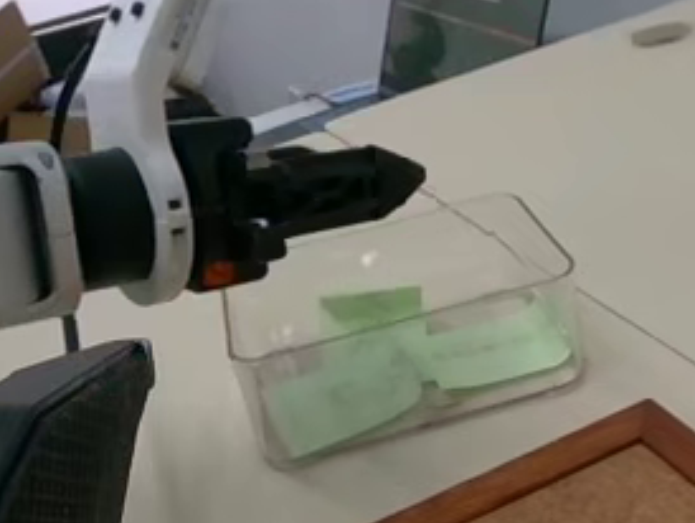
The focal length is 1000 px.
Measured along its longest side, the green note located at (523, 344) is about 6.4 centimetres.
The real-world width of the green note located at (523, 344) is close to 2.8 centimetres.
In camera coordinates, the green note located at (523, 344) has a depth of 45.1 centimetres.
